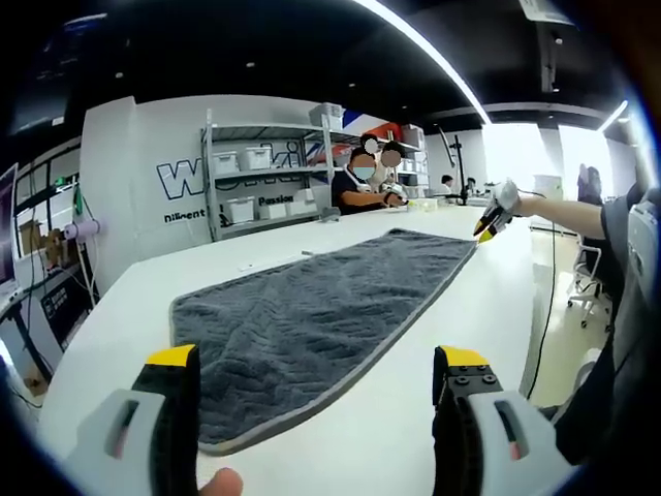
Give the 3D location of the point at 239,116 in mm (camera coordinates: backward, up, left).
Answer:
(-2661, 2030, 1320)

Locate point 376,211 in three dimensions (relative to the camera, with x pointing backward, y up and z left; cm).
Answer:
(-163.9, 30.2, -38.6)

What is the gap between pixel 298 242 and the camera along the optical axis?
0.803m

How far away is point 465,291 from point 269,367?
0.311m

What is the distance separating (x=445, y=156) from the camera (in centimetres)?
514.2

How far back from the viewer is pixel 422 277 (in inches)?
14.66

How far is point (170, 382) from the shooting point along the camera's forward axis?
62 millimetres

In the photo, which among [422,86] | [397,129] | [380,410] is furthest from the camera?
[397,129]

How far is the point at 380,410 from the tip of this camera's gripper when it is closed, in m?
0.095

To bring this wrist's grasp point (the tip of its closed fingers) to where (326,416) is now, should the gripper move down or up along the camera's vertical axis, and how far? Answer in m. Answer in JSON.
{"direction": "down", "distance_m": 0.086}

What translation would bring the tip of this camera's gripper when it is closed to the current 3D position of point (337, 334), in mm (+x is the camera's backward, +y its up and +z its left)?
(-118, -47, -15)

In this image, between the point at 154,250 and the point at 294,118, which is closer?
the point at 154,250

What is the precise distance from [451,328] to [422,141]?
635.9 cm

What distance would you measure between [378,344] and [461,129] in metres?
7.025

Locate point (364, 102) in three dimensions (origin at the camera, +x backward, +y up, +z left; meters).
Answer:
(-3.963, 3.249, -0.830)

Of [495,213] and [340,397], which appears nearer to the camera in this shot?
[340,397]

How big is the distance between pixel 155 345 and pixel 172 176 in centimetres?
289.0

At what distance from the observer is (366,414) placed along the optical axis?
0.138m

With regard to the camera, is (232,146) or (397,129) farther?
(397,129)

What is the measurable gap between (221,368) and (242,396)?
0.033m

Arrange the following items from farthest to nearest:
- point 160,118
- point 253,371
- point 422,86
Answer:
point 422,86 → point 160,118 → point 253,371

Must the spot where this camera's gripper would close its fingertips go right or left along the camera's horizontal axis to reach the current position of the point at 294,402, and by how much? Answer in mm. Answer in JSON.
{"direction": "left", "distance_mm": 24}

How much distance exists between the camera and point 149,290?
0.438 metres

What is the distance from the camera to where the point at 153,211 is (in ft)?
6.903

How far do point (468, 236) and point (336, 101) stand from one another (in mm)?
4296

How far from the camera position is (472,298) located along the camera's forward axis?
27.9cm

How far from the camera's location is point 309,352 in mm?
212
